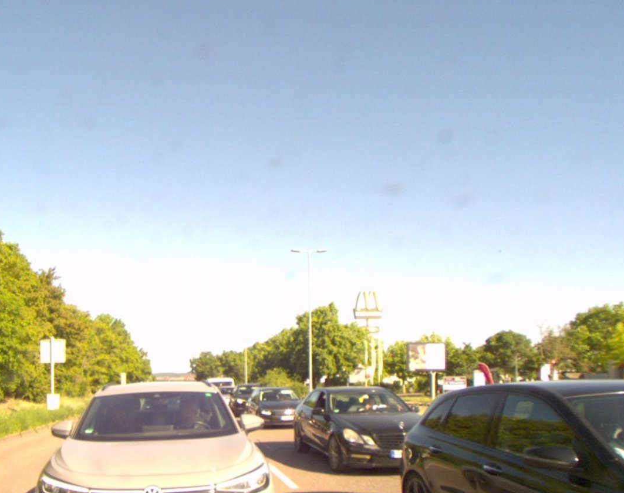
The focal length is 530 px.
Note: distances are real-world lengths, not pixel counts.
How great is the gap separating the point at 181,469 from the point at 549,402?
9.89 ft

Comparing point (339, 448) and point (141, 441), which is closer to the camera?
point (141, 441)

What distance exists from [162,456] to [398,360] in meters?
79.8

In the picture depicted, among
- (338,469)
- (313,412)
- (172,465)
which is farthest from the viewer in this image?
(313,412)

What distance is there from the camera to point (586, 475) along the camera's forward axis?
428cm

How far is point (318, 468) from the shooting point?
33.2ft

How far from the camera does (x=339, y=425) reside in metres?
9.51

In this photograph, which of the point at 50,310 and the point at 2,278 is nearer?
the point at 2,278

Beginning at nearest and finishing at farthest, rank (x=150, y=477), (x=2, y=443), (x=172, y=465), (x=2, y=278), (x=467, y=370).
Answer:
(x=150, y=477), (x=172, y=465), (x=2, y=443), (x=2, y=278), (x=467, y=370)

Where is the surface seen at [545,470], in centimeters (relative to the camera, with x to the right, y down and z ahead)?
(166, 164, 417)

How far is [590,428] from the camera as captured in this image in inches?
150

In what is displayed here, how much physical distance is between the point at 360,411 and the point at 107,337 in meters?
68.4

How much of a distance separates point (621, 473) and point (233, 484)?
290 centimetres

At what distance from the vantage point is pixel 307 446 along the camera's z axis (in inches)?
469

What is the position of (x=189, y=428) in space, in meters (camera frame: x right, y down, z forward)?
(-1.11, 1.61, 4.64)

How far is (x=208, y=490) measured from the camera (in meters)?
3.43

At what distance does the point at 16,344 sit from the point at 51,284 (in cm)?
1851

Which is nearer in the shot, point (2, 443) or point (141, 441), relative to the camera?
point (141, 441)

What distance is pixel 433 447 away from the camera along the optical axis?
17.2 feet

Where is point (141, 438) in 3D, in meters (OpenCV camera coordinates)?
(-1.47, 1.62, 4.29)

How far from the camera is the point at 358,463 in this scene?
8.43 meters

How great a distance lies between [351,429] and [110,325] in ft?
233

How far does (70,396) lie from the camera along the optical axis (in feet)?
148
